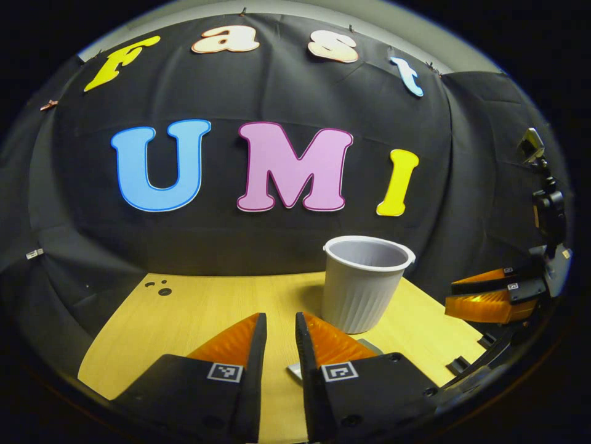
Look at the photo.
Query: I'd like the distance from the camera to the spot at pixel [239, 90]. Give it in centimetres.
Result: 48.9 cm
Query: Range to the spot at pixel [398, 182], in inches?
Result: 29.0 in
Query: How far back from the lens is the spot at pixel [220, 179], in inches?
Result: 22.9 in
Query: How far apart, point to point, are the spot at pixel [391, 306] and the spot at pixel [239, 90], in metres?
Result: 0.973 m
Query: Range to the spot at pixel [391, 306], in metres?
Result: 0.632 m
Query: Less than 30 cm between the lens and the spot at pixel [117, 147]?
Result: nope
